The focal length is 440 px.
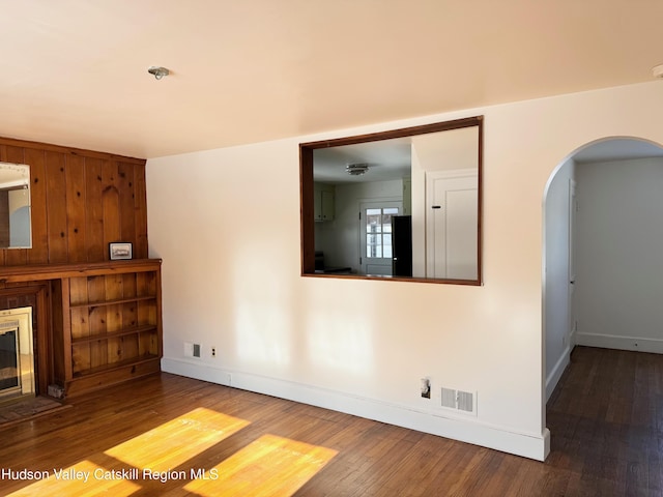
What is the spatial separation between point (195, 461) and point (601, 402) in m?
3.40

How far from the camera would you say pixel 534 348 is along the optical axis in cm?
290

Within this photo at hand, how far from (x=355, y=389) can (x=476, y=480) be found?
123 centimetres

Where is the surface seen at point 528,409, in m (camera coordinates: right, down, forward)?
(1.31, 1.07, 2.92)

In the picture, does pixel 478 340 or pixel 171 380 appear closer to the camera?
pixel 478 340

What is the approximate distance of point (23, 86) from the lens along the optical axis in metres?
2.49

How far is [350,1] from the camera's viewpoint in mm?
1619

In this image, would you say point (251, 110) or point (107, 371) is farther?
point (107, 371)

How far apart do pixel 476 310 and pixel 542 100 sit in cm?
145

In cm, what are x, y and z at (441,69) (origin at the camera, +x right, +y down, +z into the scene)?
(58, -94, 232)

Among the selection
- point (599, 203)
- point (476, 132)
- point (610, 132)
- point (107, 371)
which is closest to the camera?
point (610, 132)

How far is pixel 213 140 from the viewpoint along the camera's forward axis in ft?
13.1

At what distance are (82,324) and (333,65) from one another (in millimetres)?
3669

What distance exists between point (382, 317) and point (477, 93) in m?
1.77

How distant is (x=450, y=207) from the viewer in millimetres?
3945

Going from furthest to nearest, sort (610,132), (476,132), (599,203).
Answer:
(599,203) > (476,132) > (610,132)

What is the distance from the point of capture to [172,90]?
2.59 m

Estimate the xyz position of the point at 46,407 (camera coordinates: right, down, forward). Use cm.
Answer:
(-250, 139, 387)

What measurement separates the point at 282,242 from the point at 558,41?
8.75ft

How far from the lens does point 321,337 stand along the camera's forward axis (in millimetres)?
3838

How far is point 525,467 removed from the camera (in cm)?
278

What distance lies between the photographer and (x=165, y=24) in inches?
69.7
